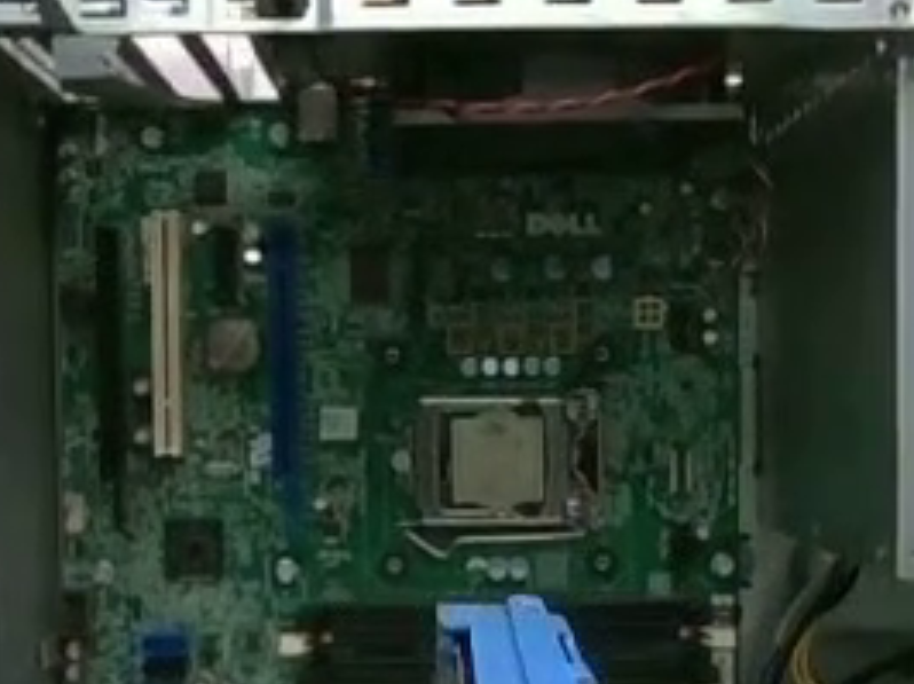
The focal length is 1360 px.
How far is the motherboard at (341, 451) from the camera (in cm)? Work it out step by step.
Physical size ≈ 24.2 cm
Edge pixels: (65, 443), (741, 464)
Size in the image = √((741 - 65)² + (464 - 443)²) = 676 px
Depth = focal length · physical size / size in the image = 1360 · 24.2 / 676 = 48.7 cm
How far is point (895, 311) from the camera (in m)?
0.347
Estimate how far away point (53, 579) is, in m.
0.478
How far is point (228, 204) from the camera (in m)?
0.482
